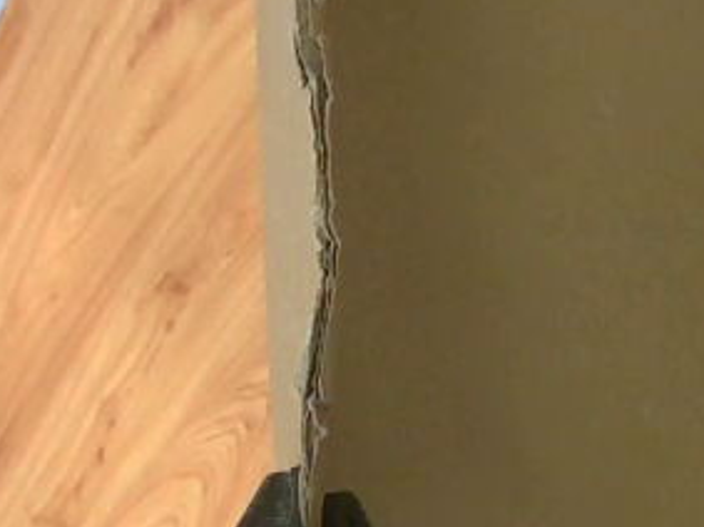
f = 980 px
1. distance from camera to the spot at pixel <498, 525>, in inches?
About 7.7 inches from the camera.
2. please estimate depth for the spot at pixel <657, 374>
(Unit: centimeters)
It's 22.9 centimeters away.
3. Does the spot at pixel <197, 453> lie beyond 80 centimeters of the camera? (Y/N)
N
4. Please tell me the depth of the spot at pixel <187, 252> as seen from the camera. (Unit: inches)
18.8 inches or so.
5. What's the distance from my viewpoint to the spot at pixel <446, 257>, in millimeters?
It's roughly 190 millimeters from the lens.
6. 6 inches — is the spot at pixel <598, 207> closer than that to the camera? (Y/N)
N
